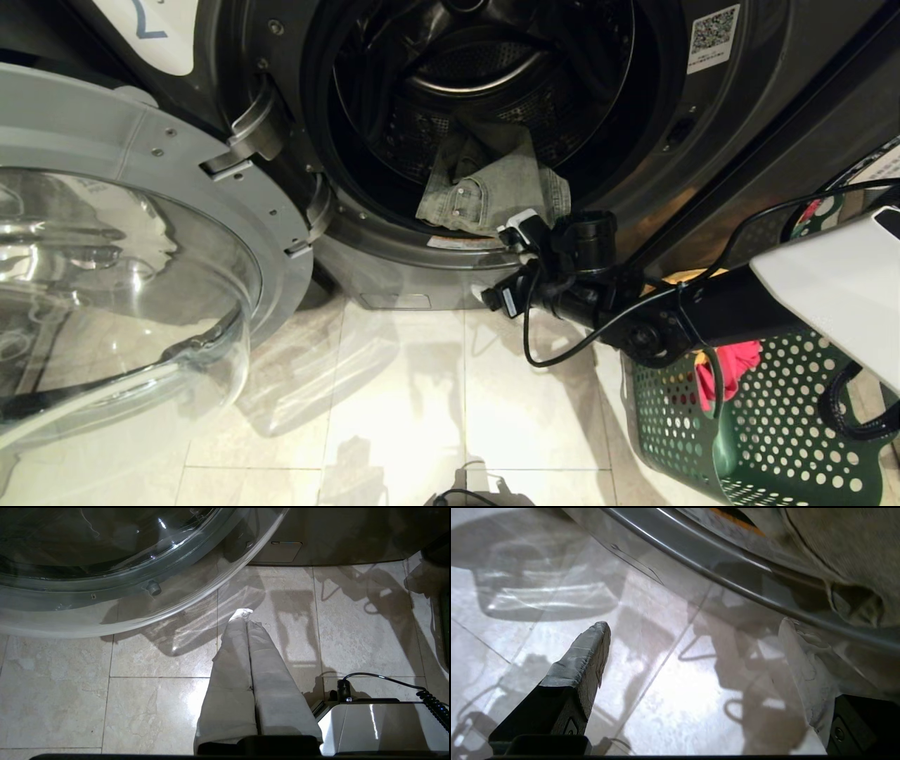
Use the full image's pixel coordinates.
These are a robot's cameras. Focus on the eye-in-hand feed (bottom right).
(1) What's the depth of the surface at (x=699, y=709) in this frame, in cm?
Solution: 51.5
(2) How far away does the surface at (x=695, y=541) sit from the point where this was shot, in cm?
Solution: 21.1
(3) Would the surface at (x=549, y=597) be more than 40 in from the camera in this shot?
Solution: no
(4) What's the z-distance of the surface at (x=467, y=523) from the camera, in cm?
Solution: 62.3
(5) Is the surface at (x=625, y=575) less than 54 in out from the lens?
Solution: yes
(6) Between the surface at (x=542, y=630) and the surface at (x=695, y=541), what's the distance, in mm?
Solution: 522
